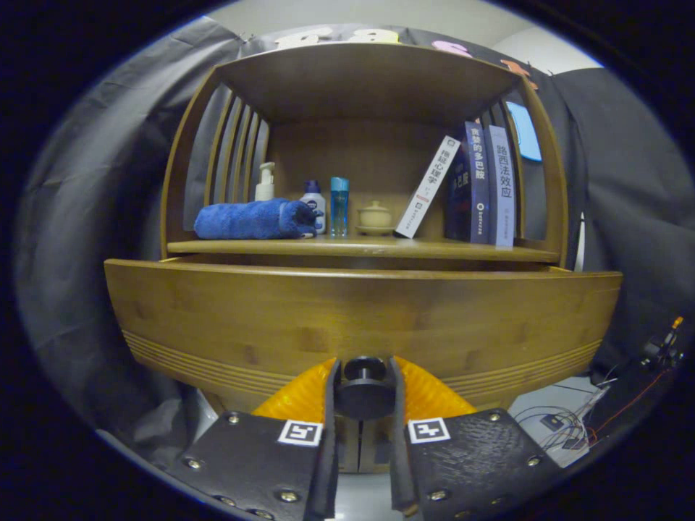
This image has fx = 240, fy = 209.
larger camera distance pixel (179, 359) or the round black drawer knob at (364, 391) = pixel (179, 359)
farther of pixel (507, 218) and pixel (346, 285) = pixel (507, 218)
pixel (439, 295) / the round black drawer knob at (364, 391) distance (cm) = 7.9
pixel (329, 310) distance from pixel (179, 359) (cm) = 15.3
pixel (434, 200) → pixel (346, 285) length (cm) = 51.7
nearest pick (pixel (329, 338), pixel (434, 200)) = pixel (329, 338)
